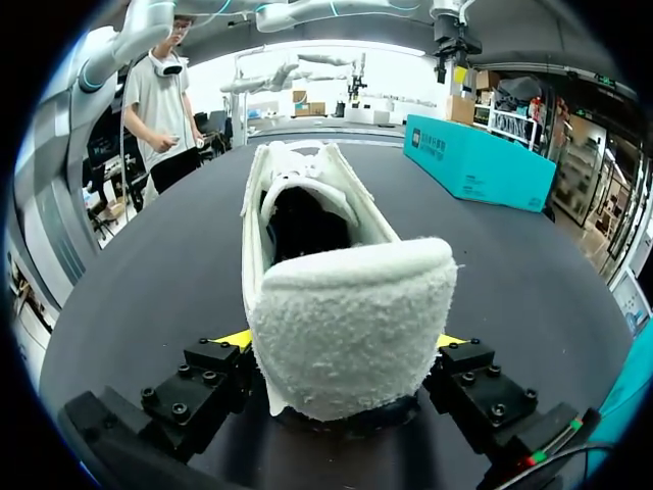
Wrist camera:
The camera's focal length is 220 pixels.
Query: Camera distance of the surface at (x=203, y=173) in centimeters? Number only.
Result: 48.8
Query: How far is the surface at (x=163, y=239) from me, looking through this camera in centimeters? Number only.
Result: 23.2
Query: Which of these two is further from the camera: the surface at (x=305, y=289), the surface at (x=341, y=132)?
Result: surface at (x=341, y=132)
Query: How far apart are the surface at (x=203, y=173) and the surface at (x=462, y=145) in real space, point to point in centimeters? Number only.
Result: 63.6
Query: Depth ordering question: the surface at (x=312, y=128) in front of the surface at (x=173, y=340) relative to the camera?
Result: No.
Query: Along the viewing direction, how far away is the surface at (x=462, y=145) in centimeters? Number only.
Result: 30.7
